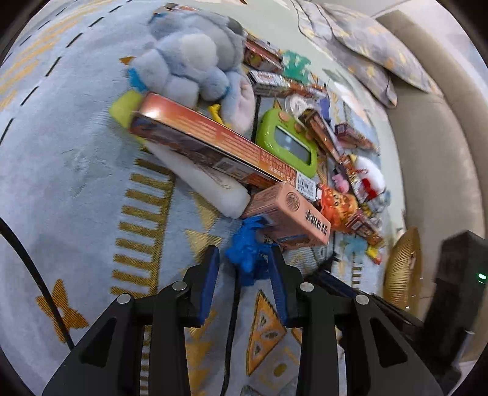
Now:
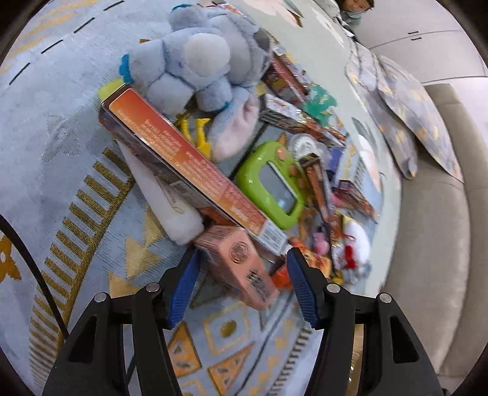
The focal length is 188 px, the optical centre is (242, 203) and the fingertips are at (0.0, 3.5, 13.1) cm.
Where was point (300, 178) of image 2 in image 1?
[305, 132]
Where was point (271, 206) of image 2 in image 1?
[293, 160]
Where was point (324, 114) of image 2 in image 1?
[303, 73]
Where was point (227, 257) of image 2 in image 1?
[286, 209]
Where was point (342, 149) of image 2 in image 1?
[327, 98]
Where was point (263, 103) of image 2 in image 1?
[253, 79]
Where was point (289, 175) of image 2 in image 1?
[296, 132]
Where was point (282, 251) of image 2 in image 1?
[316, 196]
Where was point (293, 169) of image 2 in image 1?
[298, 126]
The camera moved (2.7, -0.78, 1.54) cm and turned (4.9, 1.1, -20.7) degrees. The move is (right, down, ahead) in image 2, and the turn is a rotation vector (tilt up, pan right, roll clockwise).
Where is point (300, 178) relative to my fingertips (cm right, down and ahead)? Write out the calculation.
In image 1: (305, 132)
Lens distortion: too large to triangulate
Depth by eye ≈ 16.7 cm
Right of the camera ≈ 5.3 cm
Down from the camera ≈ -2.3 cm
Offset = (right, down, depth) - fingertips = (5.3, -2.3, 16.7) - (0.0, 3.5, 13.1) = (5.3, -5.8, 3.6) cm
Between the fingers? no
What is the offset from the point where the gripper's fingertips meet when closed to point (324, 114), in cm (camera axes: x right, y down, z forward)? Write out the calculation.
In image 1: (303, 73)
Lens distortion: too large to triangulate
Depth by eye ≈ 18.2 cm
Right of the camera ≈ 9.3 cm
Down from the camera ≈ -10.1 cm
Offset = (right, down, depth) - fingertips = (9.3, -10.1, 18.2) - (0.0, 3.5, 13.1) = (9.3, -13.6, 5.1) cm
Between the fingers? no
